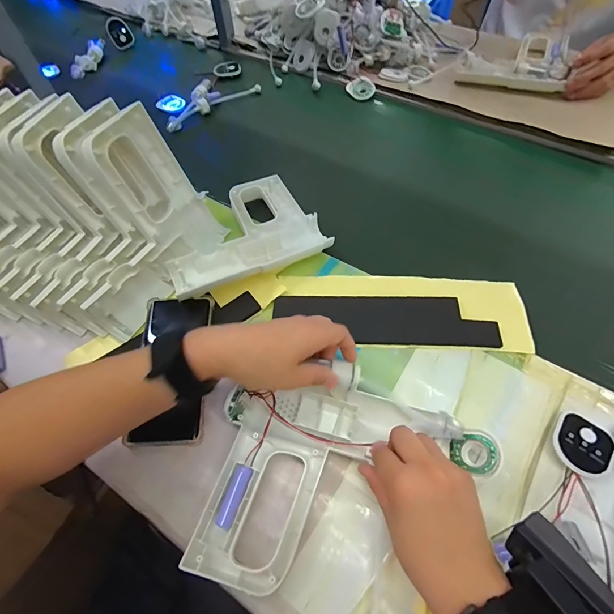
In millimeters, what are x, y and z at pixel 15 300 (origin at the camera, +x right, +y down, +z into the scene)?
(-329, -7, 396)

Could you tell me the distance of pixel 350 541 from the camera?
309 millimetres

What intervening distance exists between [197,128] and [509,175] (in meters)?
0.61

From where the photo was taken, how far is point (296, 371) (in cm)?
29.1

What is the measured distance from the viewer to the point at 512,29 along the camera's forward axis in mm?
859

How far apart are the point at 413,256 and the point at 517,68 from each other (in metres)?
0.40

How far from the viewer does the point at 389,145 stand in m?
0.71

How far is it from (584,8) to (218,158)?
87.2cm

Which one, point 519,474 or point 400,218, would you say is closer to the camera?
point 519,474

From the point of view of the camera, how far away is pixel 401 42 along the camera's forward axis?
2.318 ft

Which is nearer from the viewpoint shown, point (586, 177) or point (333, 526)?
point (333, 526)

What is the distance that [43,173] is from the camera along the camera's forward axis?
383 millimetres

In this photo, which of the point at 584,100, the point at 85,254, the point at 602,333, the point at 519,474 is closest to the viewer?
the point at 519,474

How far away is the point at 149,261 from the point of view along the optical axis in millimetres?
421

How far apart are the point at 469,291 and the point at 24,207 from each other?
0.55m

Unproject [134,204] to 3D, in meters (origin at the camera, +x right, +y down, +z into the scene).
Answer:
(-0.198, -0.117, 0.403)

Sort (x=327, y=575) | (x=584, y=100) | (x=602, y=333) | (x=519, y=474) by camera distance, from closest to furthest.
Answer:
(x=327, y=575), (x=519, y=474), (x=602, y=333), (x=584, y=100)

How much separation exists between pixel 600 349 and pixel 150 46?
1.23 metres

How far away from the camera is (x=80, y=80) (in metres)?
0.75

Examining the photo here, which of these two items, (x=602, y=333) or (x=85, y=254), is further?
(x=602, y=333)

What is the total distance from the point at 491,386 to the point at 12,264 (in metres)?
0.57

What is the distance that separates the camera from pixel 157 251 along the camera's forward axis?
425mm

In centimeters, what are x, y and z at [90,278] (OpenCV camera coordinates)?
(-24.9, -3.2, 40.4)
